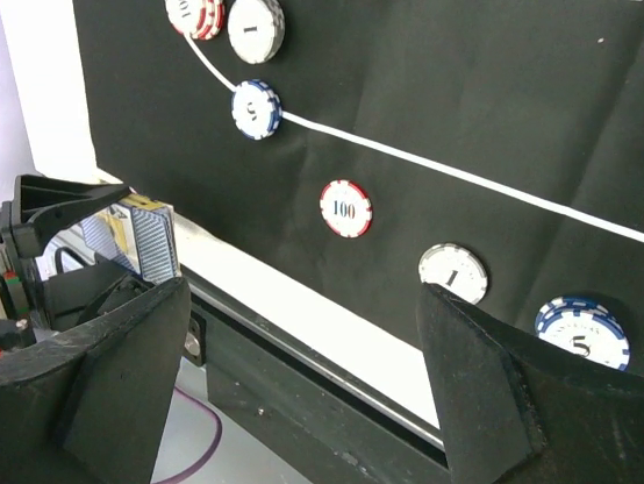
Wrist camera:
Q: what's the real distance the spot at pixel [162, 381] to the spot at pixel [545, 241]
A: Around 200 mm
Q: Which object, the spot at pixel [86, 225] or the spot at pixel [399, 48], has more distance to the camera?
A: The spot at pixel [86, 225]
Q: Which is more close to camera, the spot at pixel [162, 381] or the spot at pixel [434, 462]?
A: The spot at pixel [162, 381]
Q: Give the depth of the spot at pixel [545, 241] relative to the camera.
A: Around 238 mm
